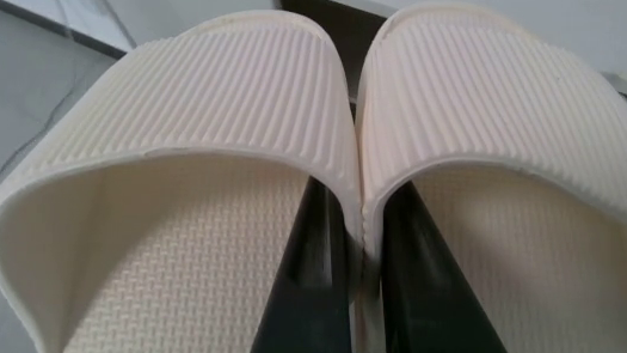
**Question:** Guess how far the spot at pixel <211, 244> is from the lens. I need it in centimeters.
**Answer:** Roughly 21.0 centimeters.

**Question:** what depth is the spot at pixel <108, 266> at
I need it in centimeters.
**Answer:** Roughly 18.0 centimeters.

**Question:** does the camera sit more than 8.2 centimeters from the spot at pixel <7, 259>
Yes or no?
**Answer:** Yes.

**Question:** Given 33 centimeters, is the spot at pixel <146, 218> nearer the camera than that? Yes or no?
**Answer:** Yes.

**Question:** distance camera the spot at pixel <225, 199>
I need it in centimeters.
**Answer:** Roughly 22.5 centimeters.

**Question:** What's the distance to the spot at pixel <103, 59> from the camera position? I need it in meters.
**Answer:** Roughly 1.095 meters.

